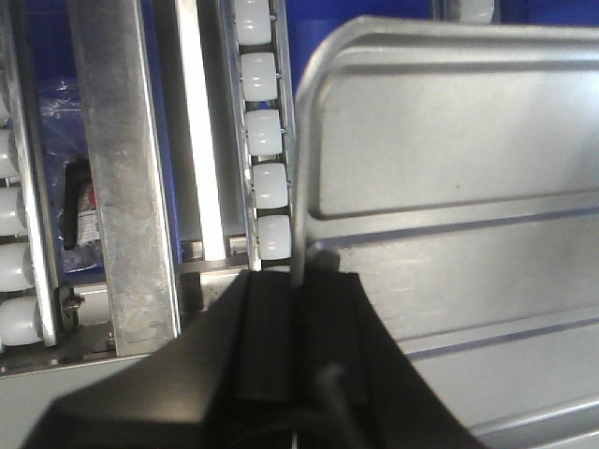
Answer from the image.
Report the depth value at the tray at x=449, y=188. 16.1 cm
Which is nearest the camera out of point x=430, y=200 and point x=109, y=290? point x=430, y=200
Give me the direct distance from the tray at x=449, y=188 to point x=367, y=198. 3.1 cm
